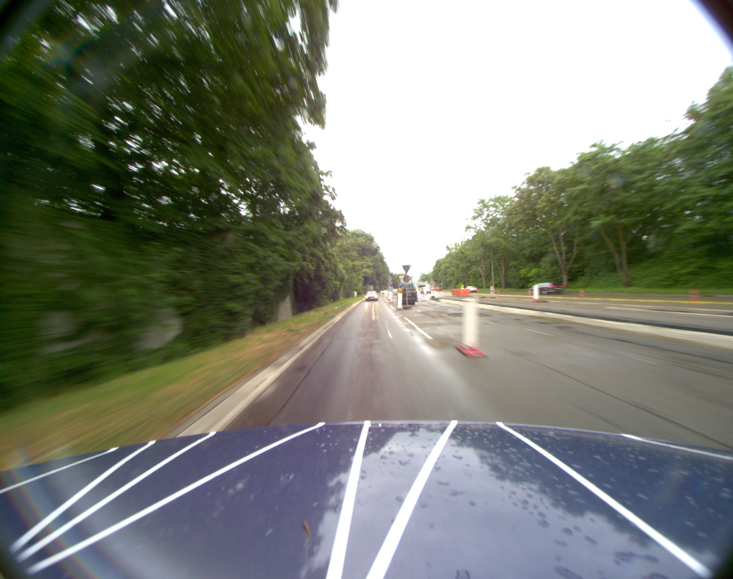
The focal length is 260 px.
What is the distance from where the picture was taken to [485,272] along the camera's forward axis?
5677cm

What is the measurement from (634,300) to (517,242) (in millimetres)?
28596

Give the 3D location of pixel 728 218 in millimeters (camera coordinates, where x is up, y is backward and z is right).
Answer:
(4872, -17035, 23849)

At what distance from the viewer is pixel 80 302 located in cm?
579

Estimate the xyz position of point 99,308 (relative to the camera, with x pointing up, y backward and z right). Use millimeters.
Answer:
(-460, -7166, -7464)

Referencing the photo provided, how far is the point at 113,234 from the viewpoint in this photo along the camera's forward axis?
24.6ft

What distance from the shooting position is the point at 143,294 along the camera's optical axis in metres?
7.41

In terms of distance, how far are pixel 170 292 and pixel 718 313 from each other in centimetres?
2127

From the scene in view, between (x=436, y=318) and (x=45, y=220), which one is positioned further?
(x=436, y=318)

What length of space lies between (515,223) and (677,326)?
2670cm

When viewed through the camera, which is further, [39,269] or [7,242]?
[39,269]

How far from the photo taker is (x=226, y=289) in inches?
350

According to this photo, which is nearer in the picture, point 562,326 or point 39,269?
point 39,269

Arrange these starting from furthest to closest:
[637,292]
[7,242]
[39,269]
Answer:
[637,292], [39,269], [7,242]

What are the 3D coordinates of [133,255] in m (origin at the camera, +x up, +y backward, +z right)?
(1.10, -7.83, -7.13)

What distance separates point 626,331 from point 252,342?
487 inches

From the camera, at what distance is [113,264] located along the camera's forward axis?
248 inches

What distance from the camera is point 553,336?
826 centimetres

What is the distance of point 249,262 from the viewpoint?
358 inches

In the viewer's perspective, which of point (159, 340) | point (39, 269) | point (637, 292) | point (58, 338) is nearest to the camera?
point (39, 269)

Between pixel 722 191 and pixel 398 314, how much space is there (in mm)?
25507

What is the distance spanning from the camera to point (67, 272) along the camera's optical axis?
5.59m

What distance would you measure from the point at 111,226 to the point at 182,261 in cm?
303
